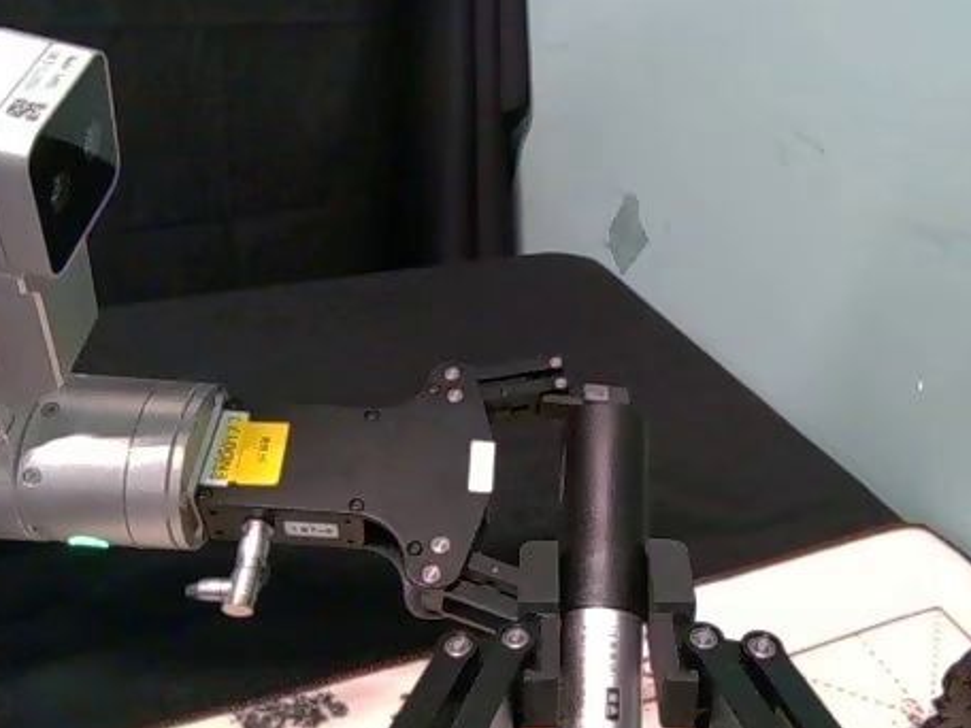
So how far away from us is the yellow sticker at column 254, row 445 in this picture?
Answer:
29.2 centimetres
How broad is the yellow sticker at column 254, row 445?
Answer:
2.2 centimetres
